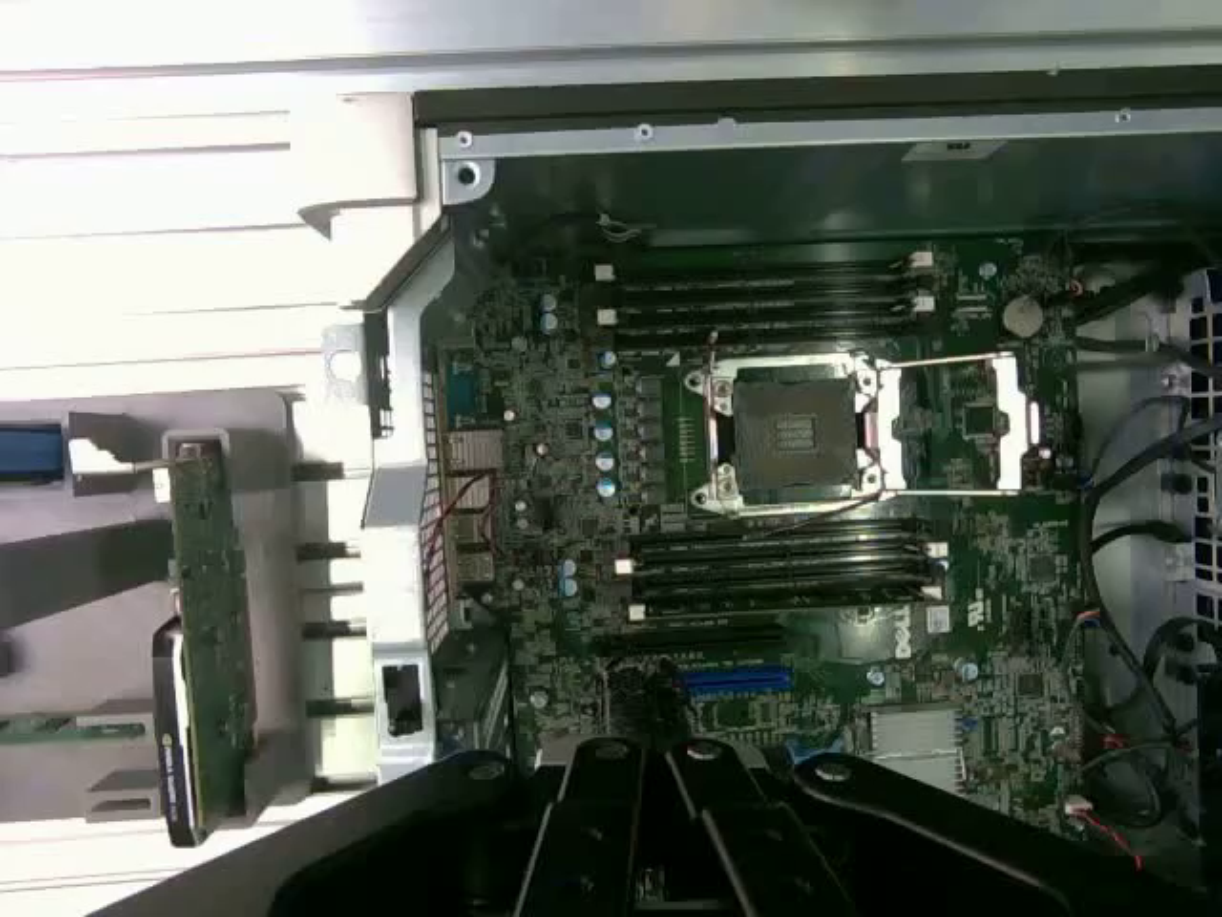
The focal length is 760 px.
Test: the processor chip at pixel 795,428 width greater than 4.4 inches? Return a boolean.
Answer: false
